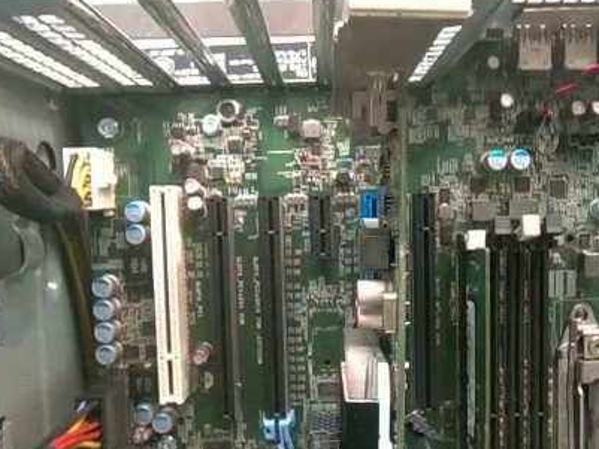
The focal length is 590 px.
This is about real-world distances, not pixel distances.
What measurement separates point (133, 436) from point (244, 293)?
0.240 ft

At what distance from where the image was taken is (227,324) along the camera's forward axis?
241 millimetres

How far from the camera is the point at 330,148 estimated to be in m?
0.24

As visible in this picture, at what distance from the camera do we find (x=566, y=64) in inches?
8.73

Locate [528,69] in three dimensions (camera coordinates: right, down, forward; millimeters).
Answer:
(88, -60, 222)

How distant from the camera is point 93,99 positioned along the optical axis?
0.803 feet

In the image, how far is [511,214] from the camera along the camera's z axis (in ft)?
0.78

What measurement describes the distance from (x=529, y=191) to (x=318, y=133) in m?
0.09

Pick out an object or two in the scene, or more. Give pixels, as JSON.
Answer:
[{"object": "gpu", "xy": [366, 409]}]

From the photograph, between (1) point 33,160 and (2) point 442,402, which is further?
(2) point 442,402

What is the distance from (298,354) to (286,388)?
1.5 cm

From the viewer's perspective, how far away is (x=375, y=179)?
24.1 centimetres

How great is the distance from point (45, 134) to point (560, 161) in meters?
0.20

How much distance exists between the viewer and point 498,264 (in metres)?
0.24

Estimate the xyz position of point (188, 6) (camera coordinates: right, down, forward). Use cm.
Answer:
(-2.7, -5.4, 15.0)

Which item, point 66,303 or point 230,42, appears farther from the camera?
point 66,303

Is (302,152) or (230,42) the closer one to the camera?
(230,42)

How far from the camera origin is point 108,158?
0.778 feet
